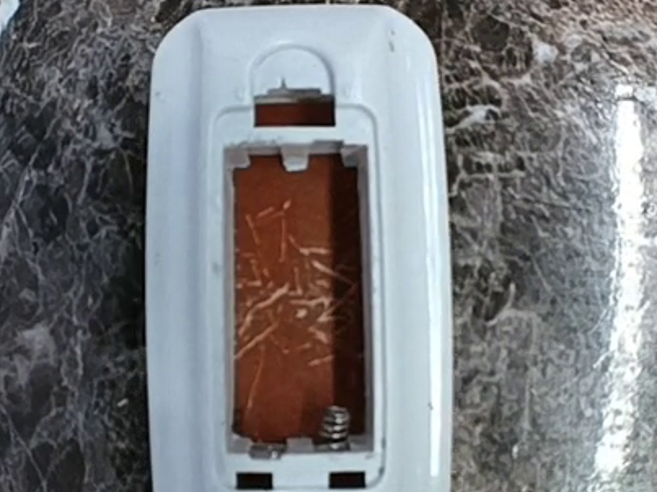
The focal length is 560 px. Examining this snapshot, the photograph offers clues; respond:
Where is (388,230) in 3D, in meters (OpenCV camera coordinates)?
(0.009, -0.002, 0.083)

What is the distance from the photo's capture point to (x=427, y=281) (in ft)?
0.273

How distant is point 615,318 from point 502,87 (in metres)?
0.050

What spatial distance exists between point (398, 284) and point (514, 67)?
55mm

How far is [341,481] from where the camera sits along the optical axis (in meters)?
0.078

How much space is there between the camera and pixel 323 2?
0.360 feet

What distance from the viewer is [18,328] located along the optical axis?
10.7 centimetres

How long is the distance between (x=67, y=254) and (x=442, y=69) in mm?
86

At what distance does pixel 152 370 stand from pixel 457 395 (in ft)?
0.179

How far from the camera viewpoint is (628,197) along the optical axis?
0.329 feet

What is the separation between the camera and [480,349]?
3.93 inches

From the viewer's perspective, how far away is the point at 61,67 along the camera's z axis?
0.113 meters

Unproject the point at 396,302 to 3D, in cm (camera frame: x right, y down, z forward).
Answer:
(1.0, 0.8, 8.2)

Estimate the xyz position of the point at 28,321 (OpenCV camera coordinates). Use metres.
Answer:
(-0.064, 0.016, 0.107)

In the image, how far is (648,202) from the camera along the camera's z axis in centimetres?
10.0

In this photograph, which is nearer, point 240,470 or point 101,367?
point 240,470

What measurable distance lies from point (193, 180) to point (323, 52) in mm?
29

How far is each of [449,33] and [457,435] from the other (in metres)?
0.079

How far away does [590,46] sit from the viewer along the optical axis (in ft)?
0.343

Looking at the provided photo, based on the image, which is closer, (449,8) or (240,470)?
(240,470)

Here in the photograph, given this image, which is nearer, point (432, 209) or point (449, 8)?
point (432, 209)
